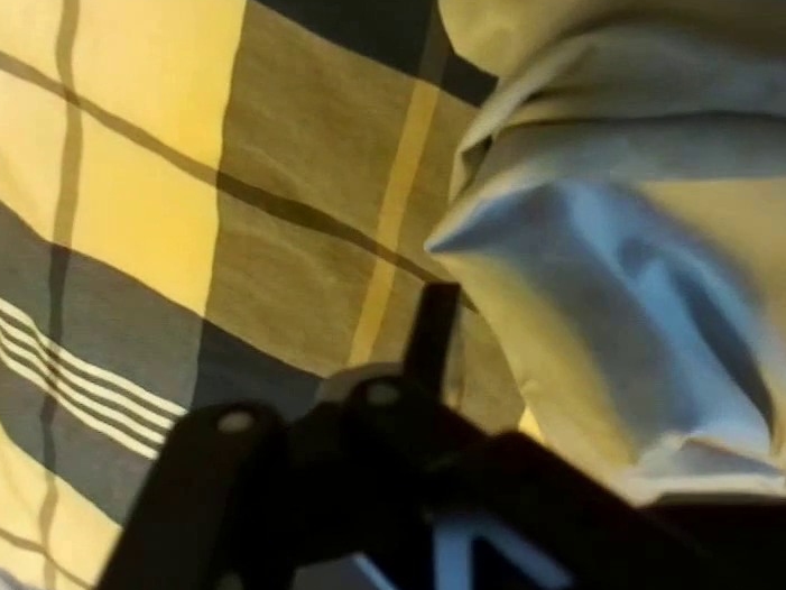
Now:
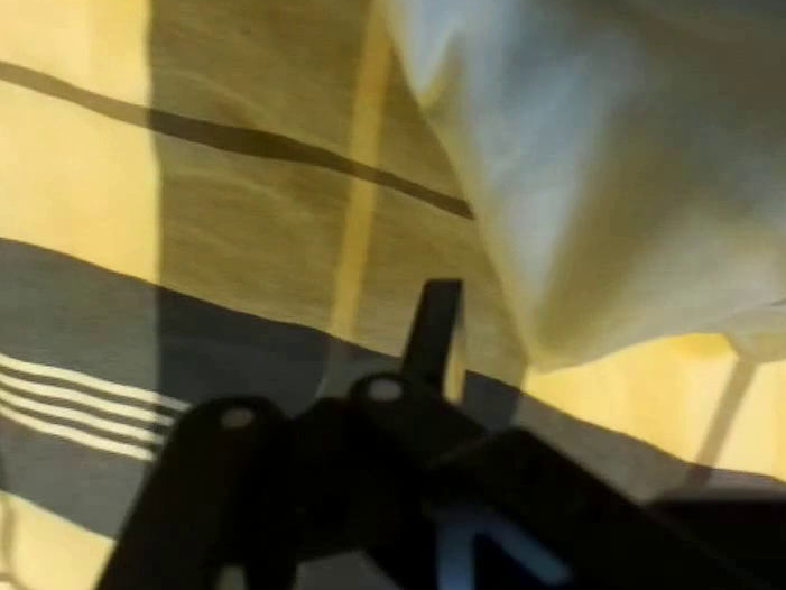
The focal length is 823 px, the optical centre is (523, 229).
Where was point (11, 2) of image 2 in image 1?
[124, 68]
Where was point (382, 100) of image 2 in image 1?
[407, 197]
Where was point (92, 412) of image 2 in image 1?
[133, 417]
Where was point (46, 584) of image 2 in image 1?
[70, 561]
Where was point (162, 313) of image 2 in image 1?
[203, 342]
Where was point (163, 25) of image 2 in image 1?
[239, 105]
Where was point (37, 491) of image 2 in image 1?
[77, 477]
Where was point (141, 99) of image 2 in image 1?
[213, 162]
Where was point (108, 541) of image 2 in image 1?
[117, 530]
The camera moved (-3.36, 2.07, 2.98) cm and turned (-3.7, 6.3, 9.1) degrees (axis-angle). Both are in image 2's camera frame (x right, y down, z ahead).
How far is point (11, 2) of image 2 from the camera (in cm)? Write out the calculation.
In image 1: (124, 68)
Lens distortion: small
Corrected for the turn = (124, 68) rotated by (3.7, -6.3, -9.1) degrees = (-28, 78)
Disparity in y = 78 - 2 = 76 px
Pixels from centre = 78 - 229 = -151 px
Depth = (focal length * move down - pixels from centre * move ahead) / disparity = (823 * 2.07 - (-151) * 2.98) / 76 = (1703.61 - (-449.98)) / 76 = 2153.59 / 76 = 28.3 cm
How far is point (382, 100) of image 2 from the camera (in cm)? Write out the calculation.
In image 1: (407, 197)
Lens distortion: small
Corrected for the turn = (407, 197) rotated by (3.7, -6.3, -9.1) degrees = (305, 169)
Disparity in x = 305 - 382 = -77 px
Pixels from centre = 305 - 523 = -218 px
Depth = (focal length * move right - pixels from centre * move ahead) / disparity = (823 * (-3.36) - (-218) * 2.98) / (-77) = (-2765.28 - (-649.64)) / (-77) = -2115.64 / (-77) = 27.5 cm
